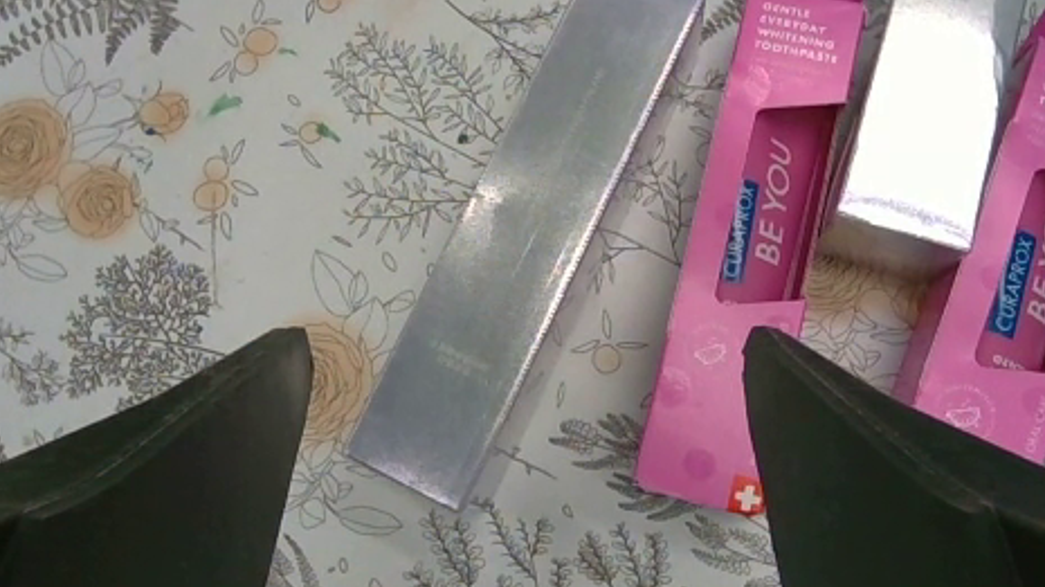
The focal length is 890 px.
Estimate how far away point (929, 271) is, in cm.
26.4
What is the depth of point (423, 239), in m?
0.301
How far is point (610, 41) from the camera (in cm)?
26.4
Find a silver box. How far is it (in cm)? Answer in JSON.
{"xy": [477, 324], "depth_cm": 24.7}
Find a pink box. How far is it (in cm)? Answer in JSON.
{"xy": [762, 190], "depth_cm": 26.6}
